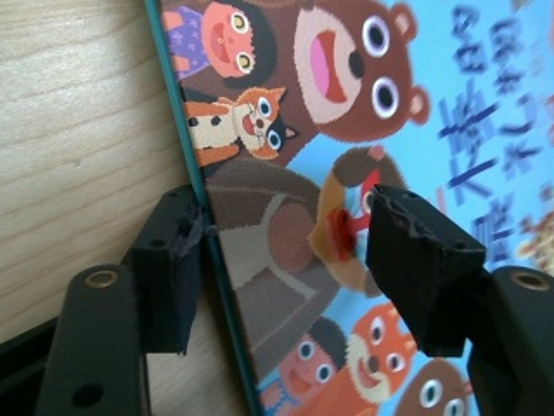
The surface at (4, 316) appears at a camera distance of 8.2cm.
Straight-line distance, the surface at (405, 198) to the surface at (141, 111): 7.4cm.
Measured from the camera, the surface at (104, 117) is 9.4cm away.
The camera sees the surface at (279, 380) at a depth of 10.5cm.
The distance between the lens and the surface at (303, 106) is 11.0cm.
